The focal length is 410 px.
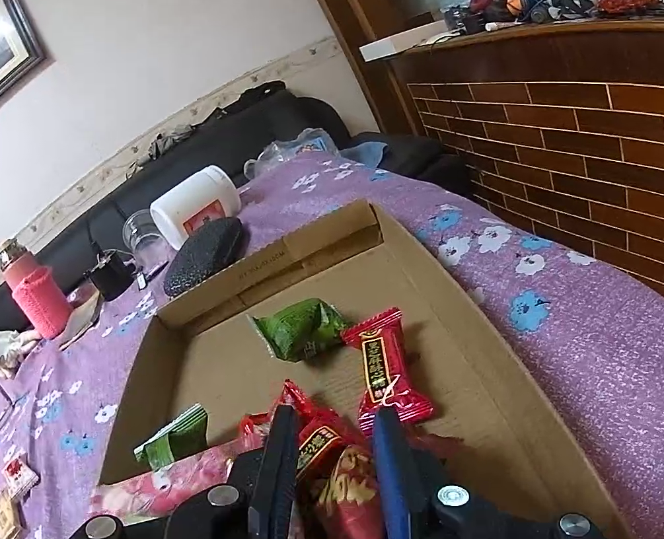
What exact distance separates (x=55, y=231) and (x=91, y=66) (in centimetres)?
74.6

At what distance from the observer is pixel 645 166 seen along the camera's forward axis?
0.57m

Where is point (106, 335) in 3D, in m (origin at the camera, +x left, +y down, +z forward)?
(0.278, 0.076, 0.441)

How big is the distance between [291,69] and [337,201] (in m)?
1.51

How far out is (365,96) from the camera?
1599 millimetres

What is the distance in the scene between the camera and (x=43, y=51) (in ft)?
4.07

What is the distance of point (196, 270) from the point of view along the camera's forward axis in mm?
376

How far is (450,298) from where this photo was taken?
198mm

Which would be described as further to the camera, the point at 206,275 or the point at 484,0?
the point at 484,0

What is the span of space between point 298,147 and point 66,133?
42.19 inches

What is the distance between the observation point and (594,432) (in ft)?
0.41

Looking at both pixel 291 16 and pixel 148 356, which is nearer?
pixel 148 356

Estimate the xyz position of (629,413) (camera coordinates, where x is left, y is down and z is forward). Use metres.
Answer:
(-0.117, 0.053, 0.120)

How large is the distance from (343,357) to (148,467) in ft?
0.46

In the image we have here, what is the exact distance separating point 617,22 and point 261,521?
765 mm

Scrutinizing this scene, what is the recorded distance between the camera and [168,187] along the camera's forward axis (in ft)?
4.79

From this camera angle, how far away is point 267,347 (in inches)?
10.73

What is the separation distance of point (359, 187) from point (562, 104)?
0.56m

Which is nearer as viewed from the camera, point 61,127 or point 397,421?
point 397,421

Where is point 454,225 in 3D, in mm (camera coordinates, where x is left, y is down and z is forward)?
(-84, -31, 272)

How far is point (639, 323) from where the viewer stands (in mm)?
148

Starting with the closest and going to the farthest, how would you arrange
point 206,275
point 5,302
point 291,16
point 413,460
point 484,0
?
1. point 413,460
2. point 206,275
3. point 484,0
4. point 5,302
5. point 291,16

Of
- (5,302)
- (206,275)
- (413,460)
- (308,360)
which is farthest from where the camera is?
(5,302)
